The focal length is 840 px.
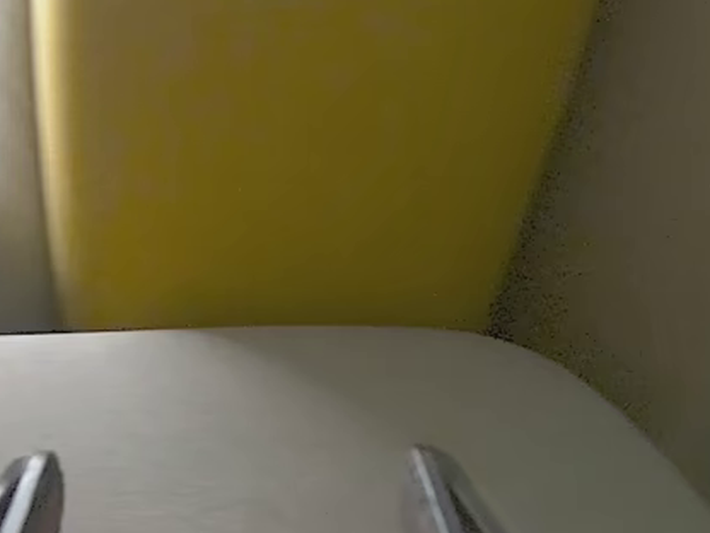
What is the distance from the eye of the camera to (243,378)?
15.79 inches

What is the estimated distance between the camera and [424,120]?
1.701ft

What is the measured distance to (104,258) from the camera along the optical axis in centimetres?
53.4

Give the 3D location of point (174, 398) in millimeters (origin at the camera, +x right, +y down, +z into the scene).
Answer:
(-81, 59, 374)

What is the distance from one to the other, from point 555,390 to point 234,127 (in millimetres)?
230

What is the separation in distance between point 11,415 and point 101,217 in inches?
7.99

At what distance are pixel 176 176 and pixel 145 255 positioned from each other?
0.187 feet

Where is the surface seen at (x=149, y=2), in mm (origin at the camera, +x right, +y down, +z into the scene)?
(-111, -140, 467)

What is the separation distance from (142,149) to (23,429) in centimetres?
21.7

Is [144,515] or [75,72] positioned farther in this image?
[75,72]

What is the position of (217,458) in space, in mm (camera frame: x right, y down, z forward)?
(-57, 80, 343)

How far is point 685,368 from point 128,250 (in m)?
0.337

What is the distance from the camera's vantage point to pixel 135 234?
1.729ft

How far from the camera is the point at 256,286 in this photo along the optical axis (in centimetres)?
54.8

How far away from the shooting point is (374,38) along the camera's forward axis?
19.26 inches

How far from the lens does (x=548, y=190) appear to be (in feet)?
1.969

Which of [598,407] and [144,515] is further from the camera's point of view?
[598,407]

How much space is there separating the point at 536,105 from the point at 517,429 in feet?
0.683

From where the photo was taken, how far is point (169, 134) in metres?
0.499

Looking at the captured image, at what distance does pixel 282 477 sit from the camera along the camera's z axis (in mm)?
339
